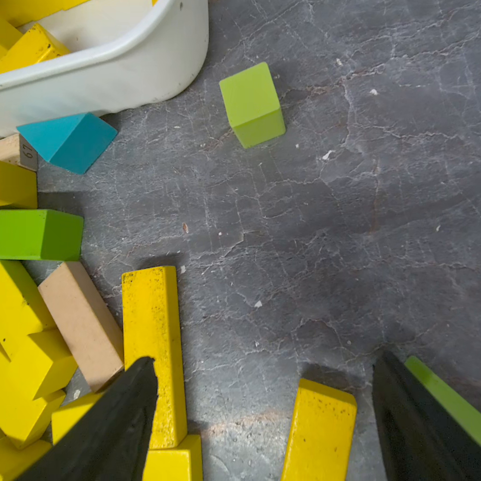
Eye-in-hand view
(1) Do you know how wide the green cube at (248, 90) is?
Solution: 0.03 metres
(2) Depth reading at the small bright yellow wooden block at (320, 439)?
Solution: 0.14 metres
